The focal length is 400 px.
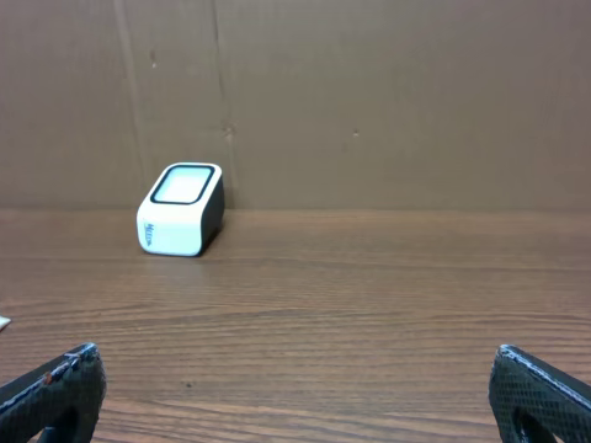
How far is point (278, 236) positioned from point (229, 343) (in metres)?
0.218

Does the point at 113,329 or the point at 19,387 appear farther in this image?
the point at 113,329

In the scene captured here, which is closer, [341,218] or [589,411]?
[589,411]

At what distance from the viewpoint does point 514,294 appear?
42.0 centimetres

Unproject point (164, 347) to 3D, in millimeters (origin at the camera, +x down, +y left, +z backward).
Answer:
(116, 121, -367)

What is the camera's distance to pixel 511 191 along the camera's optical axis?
23.89 inches

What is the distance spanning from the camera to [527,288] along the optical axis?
42.9 centimetres

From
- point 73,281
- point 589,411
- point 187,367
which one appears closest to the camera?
point 589,411

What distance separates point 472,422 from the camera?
11.18 inches

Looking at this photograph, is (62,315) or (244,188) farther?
(244,188)

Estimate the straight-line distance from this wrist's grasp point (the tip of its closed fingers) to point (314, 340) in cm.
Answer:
28.4

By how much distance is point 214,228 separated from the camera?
55.7 cm

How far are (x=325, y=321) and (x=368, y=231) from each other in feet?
0.678

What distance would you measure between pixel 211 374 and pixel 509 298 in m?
0.307

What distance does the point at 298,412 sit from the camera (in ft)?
0.978

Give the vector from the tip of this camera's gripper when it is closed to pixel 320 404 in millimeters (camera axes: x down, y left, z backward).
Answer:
(105, -20, -209)

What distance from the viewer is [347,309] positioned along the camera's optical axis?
40.9 centimetres

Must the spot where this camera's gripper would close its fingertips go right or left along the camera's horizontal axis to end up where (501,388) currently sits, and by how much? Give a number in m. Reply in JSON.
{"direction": "right", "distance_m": 0.047}

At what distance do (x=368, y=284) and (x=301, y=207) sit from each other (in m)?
0.237

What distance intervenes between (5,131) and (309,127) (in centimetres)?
50.1

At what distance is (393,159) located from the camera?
60.4 cm

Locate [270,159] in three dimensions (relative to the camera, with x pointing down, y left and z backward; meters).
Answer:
(-0.097, 0.039, -0.623)

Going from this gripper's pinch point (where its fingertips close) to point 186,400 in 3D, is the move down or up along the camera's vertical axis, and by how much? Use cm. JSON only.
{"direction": "down", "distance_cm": 10.6}

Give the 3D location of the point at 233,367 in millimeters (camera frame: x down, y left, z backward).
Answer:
(125, 53, -342)

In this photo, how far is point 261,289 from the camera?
0.447 metres

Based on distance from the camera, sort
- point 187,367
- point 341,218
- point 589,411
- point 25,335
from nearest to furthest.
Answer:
point 589,411
point 187,367
point 25,335
point 341,218

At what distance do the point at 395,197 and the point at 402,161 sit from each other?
0.058m
